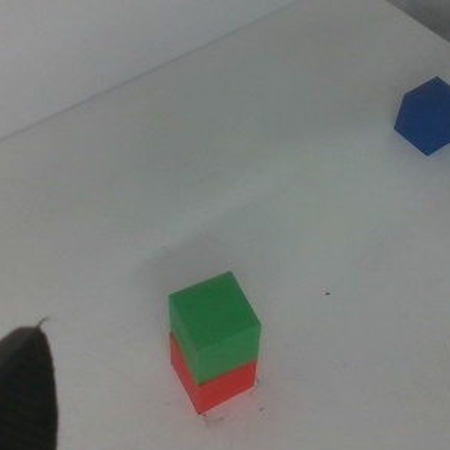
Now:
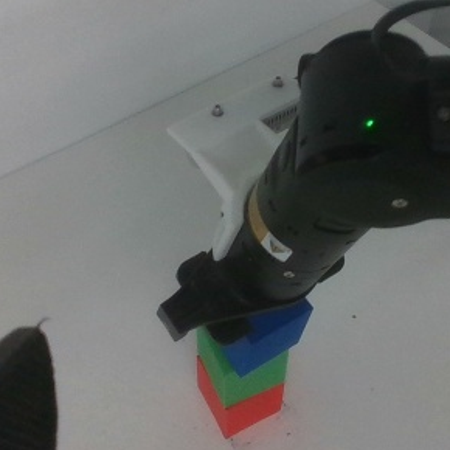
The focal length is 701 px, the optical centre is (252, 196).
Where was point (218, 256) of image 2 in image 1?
moved
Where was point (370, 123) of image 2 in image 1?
moved
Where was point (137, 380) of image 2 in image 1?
[110, 357]
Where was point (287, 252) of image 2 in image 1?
moved
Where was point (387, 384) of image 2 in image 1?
[360, 360]
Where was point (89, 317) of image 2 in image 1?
[62, 293]
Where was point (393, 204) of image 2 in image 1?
moved
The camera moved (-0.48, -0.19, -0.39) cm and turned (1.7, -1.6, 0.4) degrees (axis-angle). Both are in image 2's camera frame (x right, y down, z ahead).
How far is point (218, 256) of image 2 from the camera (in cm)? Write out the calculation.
Same point in image 1: it moved, so can't triangulate
Depth ~ 39.7 cm
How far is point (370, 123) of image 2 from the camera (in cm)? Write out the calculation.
Same point in image 1: it moved, so can't triangulate
Depth ~ 25.5 cm
